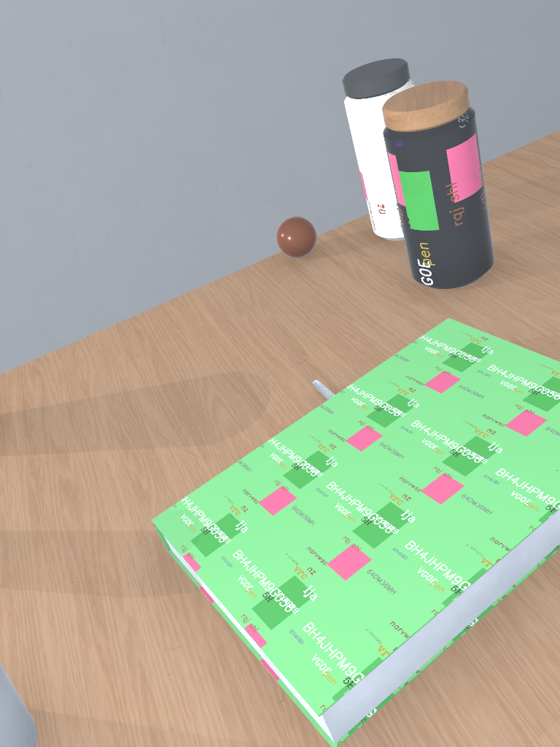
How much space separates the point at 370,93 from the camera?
626 millimetres

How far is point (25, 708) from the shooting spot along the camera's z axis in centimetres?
37.6

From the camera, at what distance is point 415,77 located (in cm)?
102.2

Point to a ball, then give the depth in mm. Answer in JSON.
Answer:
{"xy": [296, 236], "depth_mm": 709}

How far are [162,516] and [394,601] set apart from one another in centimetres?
15.6

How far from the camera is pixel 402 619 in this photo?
1.125ft

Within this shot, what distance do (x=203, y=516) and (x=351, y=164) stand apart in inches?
28.75

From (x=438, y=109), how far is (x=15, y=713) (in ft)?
1.489

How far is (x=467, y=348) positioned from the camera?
19.47 inches

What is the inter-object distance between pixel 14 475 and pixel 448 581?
357 millimetres

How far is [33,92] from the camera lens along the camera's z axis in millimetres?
864

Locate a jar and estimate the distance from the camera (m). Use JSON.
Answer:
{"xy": [439, 183], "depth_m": 0.556}

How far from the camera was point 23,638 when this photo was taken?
43.6cm

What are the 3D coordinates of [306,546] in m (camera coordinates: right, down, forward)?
(0.014, 0.091, 0.394)

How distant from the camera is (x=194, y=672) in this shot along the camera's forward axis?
1.264ft

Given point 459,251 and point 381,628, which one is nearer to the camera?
point 381,628

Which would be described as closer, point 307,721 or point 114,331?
point 307,721

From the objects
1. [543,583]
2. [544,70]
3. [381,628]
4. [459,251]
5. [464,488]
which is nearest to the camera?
[381,628]

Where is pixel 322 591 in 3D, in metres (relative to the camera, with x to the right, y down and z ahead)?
(0.021, 0.107, 0.368)
